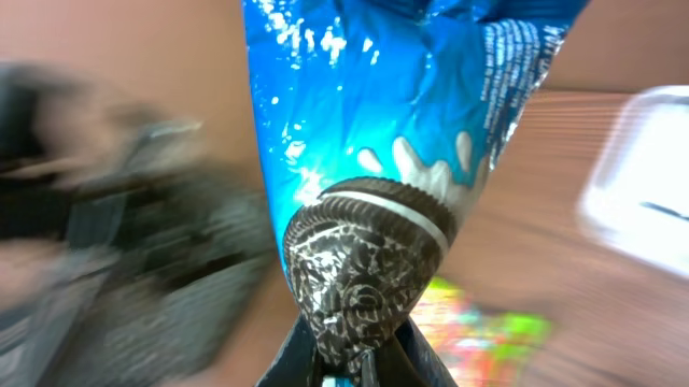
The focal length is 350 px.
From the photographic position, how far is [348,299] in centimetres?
6.6

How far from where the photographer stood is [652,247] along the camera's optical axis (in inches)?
9.92

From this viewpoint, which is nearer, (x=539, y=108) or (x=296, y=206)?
(x=296, y=206)

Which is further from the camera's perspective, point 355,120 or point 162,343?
point 162,343

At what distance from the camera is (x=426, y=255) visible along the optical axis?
68 mm

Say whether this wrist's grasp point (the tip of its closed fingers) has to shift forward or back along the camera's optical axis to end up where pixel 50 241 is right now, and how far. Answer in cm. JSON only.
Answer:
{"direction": "forward", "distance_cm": 14.7}

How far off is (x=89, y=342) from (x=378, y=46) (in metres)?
0.590

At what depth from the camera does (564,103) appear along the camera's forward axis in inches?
15.58

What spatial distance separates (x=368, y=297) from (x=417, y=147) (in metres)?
0.030

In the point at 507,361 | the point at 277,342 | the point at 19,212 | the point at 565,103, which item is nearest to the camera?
the point at 19,212

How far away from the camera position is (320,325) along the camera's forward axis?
67 millimetres

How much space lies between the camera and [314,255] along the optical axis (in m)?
0.069

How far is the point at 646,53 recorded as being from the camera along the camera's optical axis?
0.302 metres

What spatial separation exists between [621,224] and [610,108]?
16.2 centimetres

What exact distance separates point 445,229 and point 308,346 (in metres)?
0.035

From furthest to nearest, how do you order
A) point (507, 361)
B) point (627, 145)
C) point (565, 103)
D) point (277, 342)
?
point (277, 342) > point (565, 103) > point (507, 361) > point (627, 145)

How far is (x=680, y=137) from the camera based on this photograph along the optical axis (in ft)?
0.798

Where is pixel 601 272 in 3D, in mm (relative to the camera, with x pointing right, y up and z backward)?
(233, -73, -310)

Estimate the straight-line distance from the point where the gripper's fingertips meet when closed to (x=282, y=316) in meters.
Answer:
0.496

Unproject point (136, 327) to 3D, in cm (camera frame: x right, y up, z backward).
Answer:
(-30.5, -20.2, -51.4)

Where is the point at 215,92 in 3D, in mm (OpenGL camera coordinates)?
(-296, 234, -823)

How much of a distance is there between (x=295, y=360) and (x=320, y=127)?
44 millimetres

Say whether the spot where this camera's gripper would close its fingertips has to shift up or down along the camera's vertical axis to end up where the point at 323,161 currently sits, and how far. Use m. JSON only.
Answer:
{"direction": "up", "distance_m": 0.041}

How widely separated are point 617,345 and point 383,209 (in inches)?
13.02

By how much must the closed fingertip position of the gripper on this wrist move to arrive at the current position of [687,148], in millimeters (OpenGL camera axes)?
(240, 65, -146)

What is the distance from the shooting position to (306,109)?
72mm

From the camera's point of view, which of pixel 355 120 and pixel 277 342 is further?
pixel 277 342
